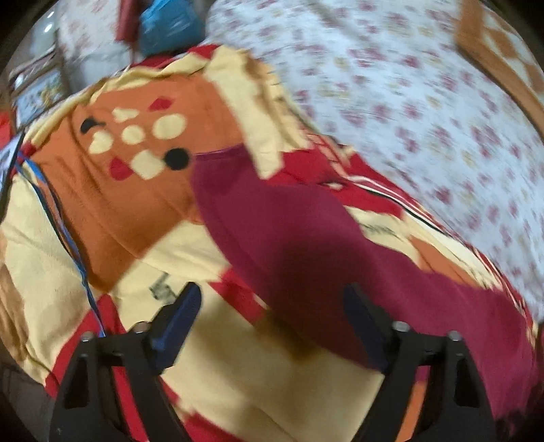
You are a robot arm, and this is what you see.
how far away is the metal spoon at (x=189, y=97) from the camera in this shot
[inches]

No metal spoon in view, so I can't say.

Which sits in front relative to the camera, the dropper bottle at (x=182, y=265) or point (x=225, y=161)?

I don't see the dropper bottle anywhere in the frame.

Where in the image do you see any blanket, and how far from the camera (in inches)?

(x=112, y=190), 5.7 inches

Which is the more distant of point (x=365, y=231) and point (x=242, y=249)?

Point (x=365, y=231).

